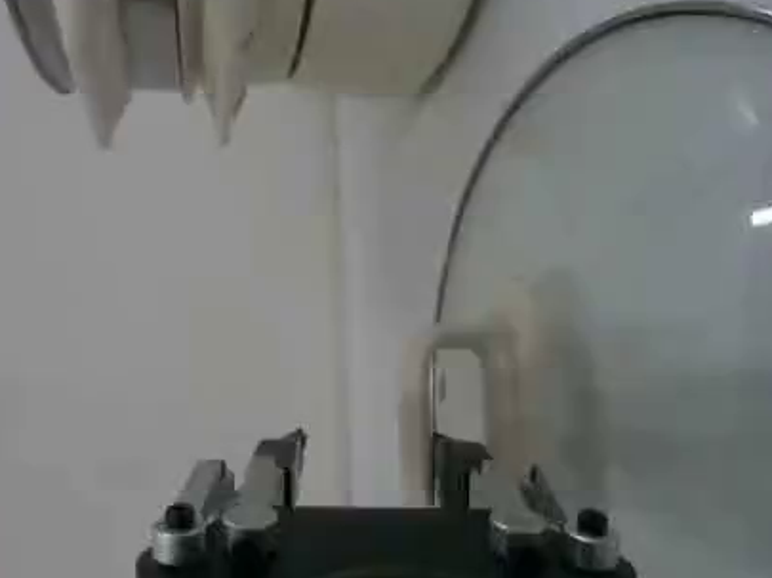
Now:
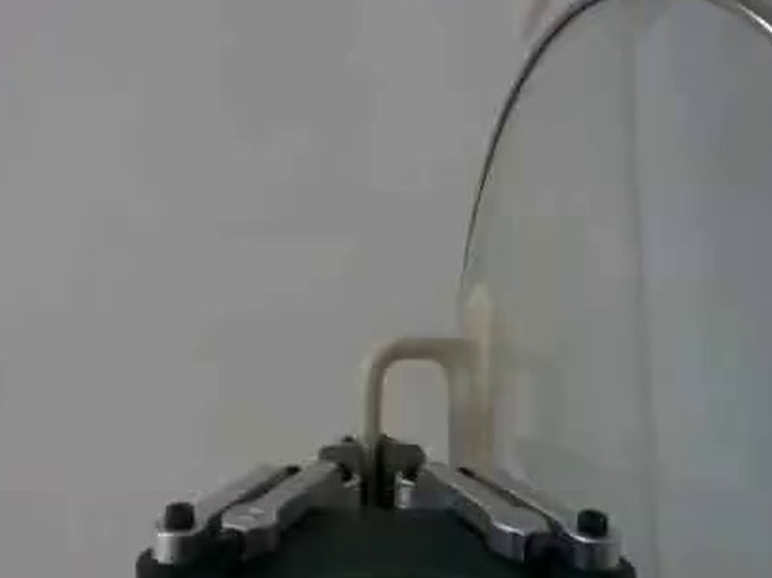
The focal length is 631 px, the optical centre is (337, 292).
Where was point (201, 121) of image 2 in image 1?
out of view
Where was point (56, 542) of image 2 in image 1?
out of view
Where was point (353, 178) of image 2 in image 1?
[49, 246]
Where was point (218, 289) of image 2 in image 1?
out of view
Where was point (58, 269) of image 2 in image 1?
out of view
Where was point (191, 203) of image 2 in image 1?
out of view
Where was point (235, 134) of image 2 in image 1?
out of view
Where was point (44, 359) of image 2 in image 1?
out of view
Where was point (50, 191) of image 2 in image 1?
out of view
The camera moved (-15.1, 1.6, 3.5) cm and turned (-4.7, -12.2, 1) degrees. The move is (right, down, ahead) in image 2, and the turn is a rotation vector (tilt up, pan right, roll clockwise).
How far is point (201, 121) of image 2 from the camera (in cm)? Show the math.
Same point in image 1: out of view, so can't triangulate
Depth by eye ≈ 56.9 cm
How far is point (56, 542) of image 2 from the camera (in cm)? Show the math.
Same point in image 1: out of view, so can't triangulate
Depth by eye ≈ 55.1 cm
